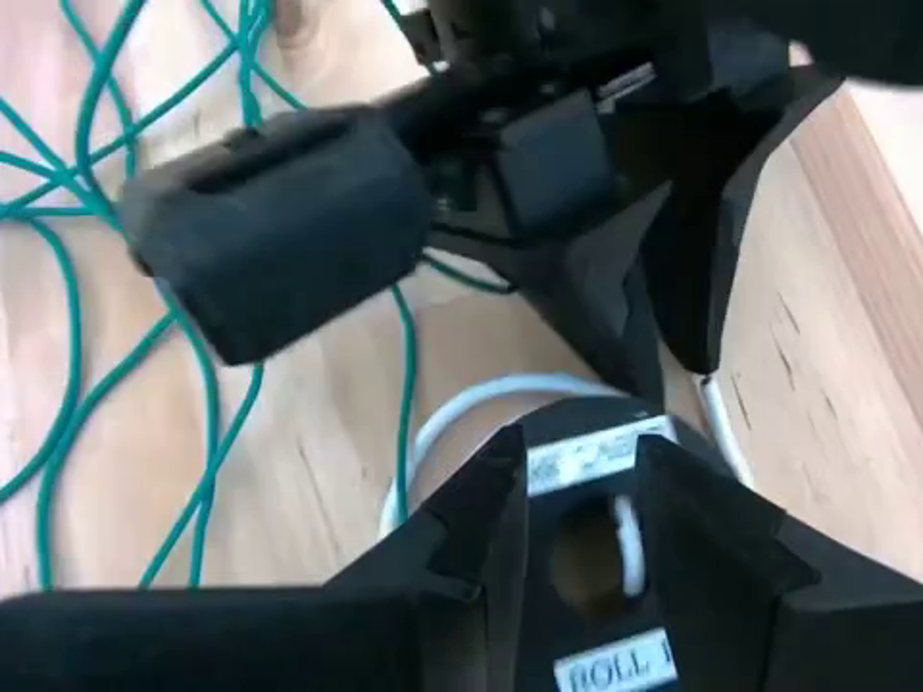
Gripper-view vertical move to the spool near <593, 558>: down
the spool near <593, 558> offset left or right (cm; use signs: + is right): +0.3
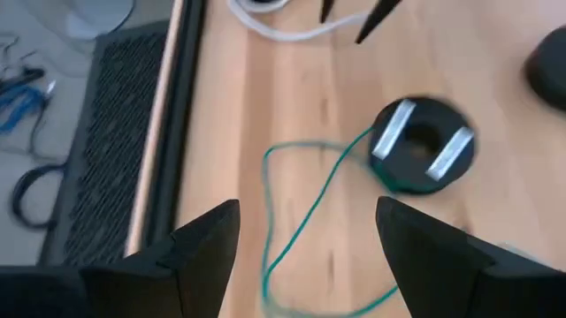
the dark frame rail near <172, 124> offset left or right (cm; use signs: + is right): -11.1
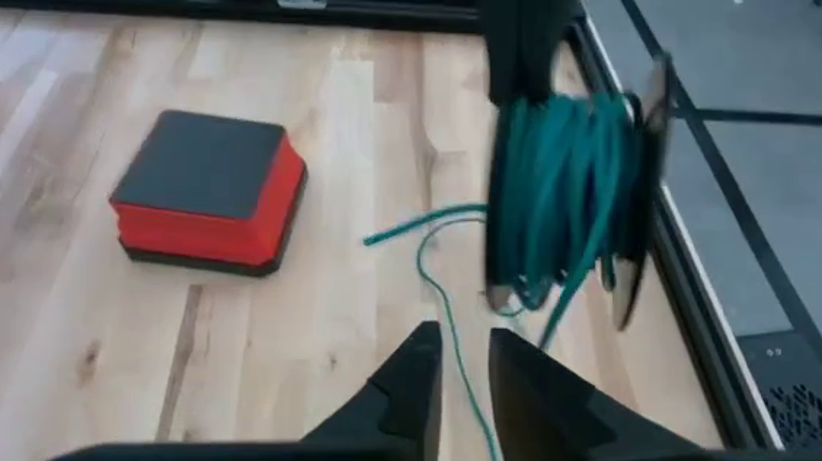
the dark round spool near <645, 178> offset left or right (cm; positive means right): +4.1
